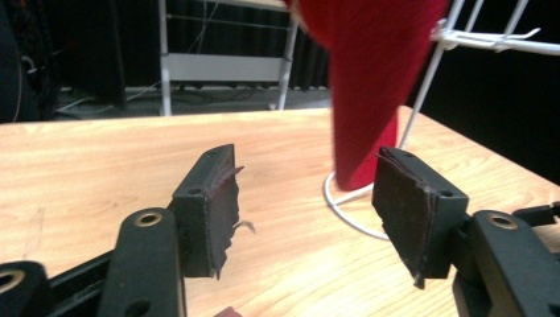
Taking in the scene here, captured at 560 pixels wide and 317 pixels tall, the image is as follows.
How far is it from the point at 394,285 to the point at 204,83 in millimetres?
2121

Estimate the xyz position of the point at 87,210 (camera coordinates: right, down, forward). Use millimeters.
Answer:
(-188, 51, 279)

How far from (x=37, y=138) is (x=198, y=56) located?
1345 mm

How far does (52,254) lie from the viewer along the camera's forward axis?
0.234 meters

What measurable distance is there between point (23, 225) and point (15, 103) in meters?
1.090

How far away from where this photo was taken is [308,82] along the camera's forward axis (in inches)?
96.80

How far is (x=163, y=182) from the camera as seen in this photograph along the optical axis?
1.089ft

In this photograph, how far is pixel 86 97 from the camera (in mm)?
1799

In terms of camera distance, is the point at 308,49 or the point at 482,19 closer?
the point at 482,19

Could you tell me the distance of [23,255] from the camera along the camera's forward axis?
22.9 centimetres

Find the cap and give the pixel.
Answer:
[377, 85]

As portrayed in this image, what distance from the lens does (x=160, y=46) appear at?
1.454 metres

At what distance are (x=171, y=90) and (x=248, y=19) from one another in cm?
73.7

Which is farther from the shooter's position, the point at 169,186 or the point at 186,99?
the point at 186,99

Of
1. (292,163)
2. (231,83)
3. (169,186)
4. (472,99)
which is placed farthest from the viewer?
(231,83)

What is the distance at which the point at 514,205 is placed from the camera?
413 millimetres

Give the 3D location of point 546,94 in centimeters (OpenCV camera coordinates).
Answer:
(94.3, -22.9, 101.0)

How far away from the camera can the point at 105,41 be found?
131.7cm
